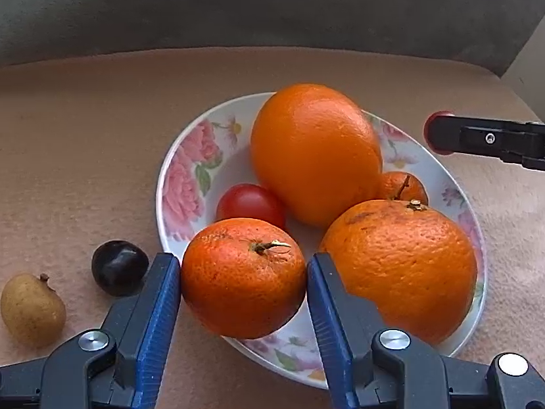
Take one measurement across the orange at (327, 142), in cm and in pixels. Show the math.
Actual size ~ 6.1 cm
Opposite edges: (262, 184), (366, 118)
Size in pixels = sqrt((366 - 262)**2 + (184 - 118)**2) = 123 px
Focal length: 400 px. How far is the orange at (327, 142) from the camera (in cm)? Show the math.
Depth = focal length * actual size / size in pixels = 400 * 6.1 / 123 = 19.8 cm
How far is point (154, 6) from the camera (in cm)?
24.2
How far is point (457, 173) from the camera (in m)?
0.283
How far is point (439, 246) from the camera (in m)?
0.137
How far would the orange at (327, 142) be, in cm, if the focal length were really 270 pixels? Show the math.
Depth = focal length * actual size / size in pixels = 270 * 6.1 / 123 = 13.4 cm
